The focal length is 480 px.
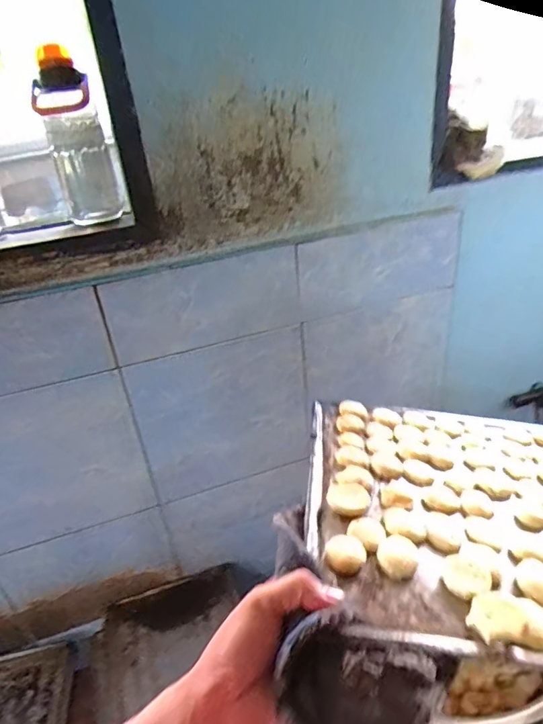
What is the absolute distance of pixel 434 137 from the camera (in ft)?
3.336

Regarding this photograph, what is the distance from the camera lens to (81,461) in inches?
42.47

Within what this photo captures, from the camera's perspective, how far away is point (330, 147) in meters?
0.957

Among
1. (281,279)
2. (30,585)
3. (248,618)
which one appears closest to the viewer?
(248,618)

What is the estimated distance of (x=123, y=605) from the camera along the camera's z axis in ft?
4.238

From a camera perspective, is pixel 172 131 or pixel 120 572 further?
pixel 120 572

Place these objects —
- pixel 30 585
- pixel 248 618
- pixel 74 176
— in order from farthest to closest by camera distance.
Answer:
1. pixel 30 585
2. pixel 74 176
3. pixel 248 618

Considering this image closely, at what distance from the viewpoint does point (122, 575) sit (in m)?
1.285

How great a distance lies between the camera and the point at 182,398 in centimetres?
109.7

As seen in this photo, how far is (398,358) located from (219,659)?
1.004 m

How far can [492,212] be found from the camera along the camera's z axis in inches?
44.66

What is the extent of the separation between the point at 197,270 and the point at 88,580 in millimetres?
863

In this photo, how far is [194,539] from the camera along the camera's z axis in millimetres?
1294

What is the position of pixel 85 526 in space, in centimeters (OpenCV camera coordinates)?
(-45.0, 39.8, 116.6)

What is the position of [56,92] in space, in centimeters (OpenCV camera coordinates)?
(-39.8, -50.0, 89.5)

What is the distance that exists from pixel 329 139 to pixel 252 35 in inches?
8.96

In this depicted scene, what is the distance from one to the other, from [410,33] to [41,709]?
1629 mm

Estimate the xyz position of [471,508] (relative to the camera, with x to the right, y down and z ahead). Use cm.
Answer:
(18.8, 13.8, 45.5)

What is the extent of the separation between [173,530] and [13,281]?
2.396 feet

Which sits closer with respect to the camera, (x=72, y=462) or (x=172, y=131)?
(x=172, y=131)

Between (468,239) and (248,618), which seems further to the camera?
(468,239)

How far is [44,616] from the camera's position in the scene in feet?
4.064

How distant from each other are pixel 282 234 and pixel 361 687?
2.804 ft
